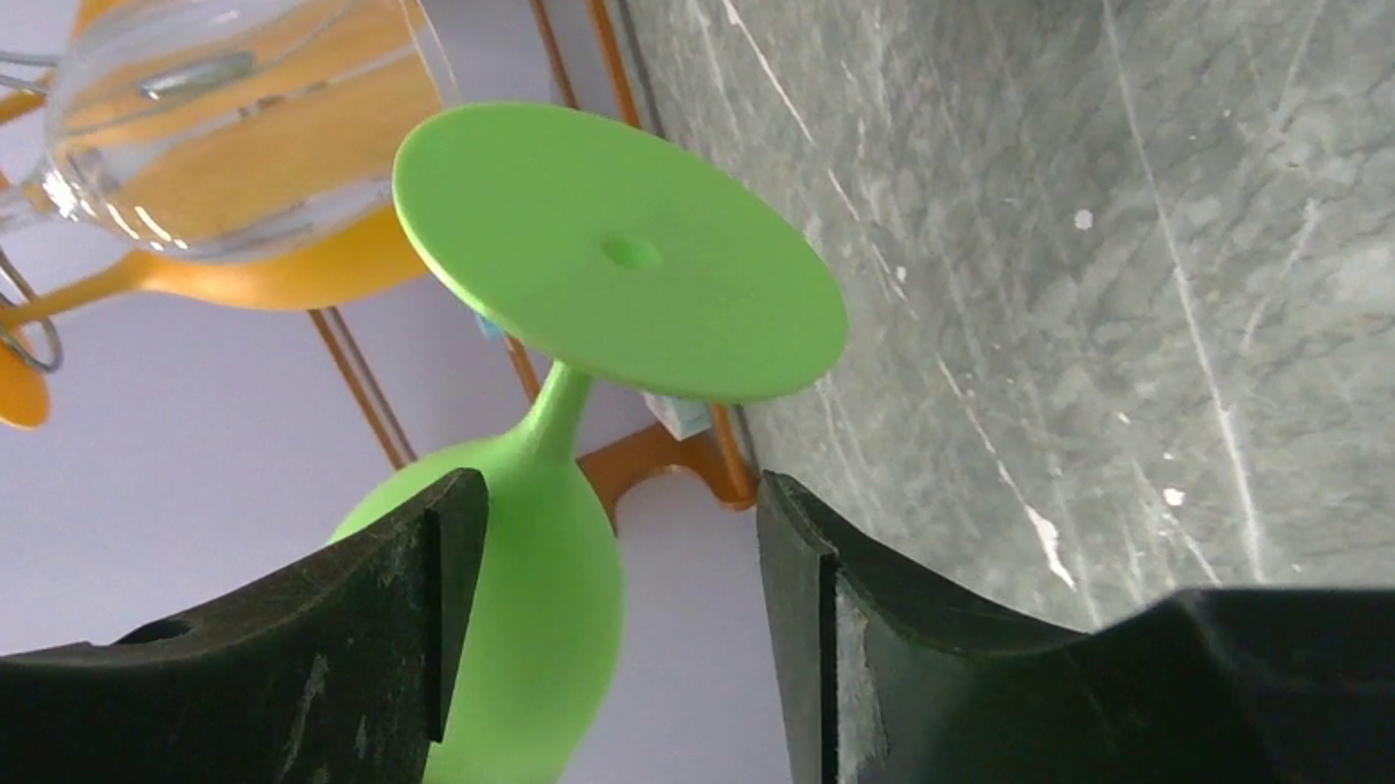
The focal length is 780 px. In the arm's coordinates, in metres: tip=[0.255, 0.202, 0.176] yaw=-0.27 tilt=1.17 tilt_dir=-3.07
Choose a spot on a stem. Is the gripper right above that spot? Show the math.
Stem: at (552, 421)
Where the gripper would land: (1295, 193)
Offset right in the picture ≈ -0.018 m
Offset up in the picture ≈ 0.004 m
Picture right, in the arm's axes = (cos(yaw), sin(yaw)) = (cos(-0.27), sin(-0.27)) = (0.964, -0.267)
Picture up, in the arm's axes = (-sin(yaw), cos(yaw)) = (0.267, 0.964)
Move = offset right × picture right + offset up × picture up = -0.018 × (0.964, -0.267) + 0.004 × (0.267, 0.964) = (-0.016, 0.009) m
New position = tip + move = (0.255, 0.202) + (-0.016, 0.009) = (0.239, 0.211) m
Distance to move = √((-0.016)² + 0.009²) = 0.018 m
Lined up (within 0.02 m)? 0.018 < 0.02, so yes
